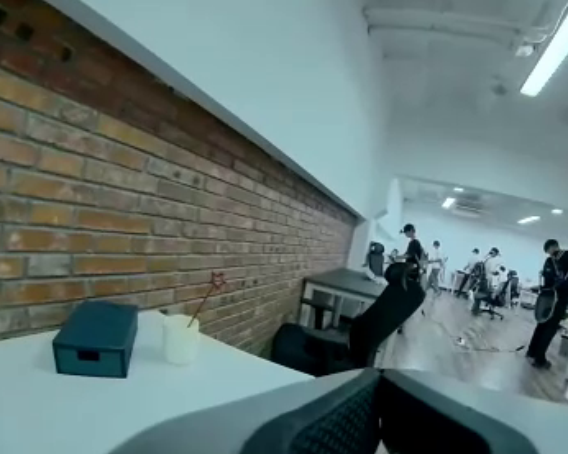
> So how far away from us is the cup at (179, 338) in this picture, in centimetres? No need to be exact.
54 centimetres
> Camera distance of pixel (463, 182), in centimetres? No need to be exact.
242 centimetres
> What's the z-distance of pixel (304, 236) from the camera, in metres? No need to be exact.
1.82 metres
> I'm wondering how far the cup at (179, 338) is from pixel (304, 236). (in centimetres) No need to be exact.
134 centimetres
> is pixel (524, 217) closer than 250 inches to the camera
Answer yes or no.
yes
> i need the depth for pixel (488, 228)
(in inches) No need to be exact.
137 inches
